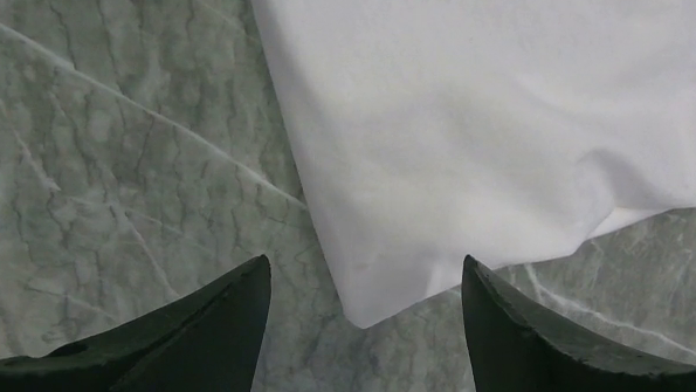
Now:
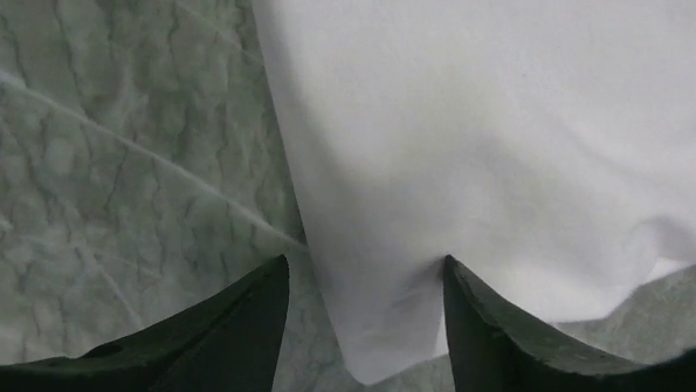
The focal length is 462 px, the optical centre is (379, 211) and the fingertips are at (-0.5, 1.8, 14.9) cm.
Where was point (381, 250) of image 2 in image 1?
[369, 202]
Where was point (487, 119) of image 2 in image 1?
[445, 77]
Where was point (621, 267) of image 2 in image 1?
[577, 203]
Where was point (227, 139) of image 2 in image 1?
[235, 109]
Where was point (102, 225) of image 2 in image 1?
[132, 186]
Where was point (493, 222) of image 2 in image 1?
[461, 169]
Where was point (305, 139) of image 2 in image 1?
[299, 105]
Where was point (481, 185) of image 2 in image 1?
[448, 135]
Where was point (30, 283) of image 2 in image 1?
[73, 240]
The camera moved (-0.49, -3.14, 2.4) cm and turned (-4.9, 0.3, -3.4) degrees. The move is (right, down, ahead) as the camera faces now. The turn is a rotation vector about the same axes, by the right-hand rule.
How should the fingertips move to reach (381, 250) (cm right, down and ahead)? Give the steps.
Same point in image 1: (369, 202)
Lens distortion: small
With the camera's turn undone = (369, 202) rotated by (4.9, -0.3, 3.4) degrees = (368, 162)
Disparity in y = 162 - 250 = -88 px
Pixels from centre = 162 - 211 = -49 px
Depth = (focal length · move down - pixels from centre · move ahead) / disparity = (462 · (-3.14) - (-49) · 2.4) / (-88) = (-1450.68 - (-117.6)) / (-88) = -1333.08 / (-88) = 15.1 cm
Right of the camera = (x - centre x) · depth / focal length = (381 - 379) · 15.1 / 462 = 0.1 cm
Down from the camera = (y - centre y) · depth / focal length = (250 - 211) · 15.1 / 462 = 1.3 cm
Offset = (right, down, depth) - fingertips = (0.1, 1.3, 15.1) - (-0.5, 1.8, 14.9) = (0.6, -0.5, 0.2) cm
Between the fingers? maybe
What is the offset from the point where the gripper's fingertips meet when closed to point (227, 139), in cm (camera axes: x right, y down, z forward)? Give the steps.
Same point in image 1: (235, 109)
Lens distortion: small
With the camera's turn undone = (235, 109) rotated by (4.9, -0.3, 3.4) degrees = (237, 58)
Disparity in y = 58 - 139 = -81 px
Pixels from centre = 58 - 211 = -153 px
Depth = (focal length · move down - pixels from centre · move ahead) / disparity = (462 · (-3.14) - (-153) · 2.4) / (-81) = (-1450.68 - (-367.2)) / (-81) = -1083.48 / (-81) = 13.4 cm
Right of the camera = (x - centre x) · depth / focal length = (227 - 379) · 13.4 / 462 = -4.4 cm
Down from the camera = (y - centre y) · depth / focal length = (139 - 211) · 13.4 / 462 = -2.1 cm
Offset = (right, down, depth) - fingertips = (-4.4, -2.1, 13.4) - (-0.5, 1.8, 14.9) = (-3.9, -3.9, -1.5) cm
Between the fingers? no
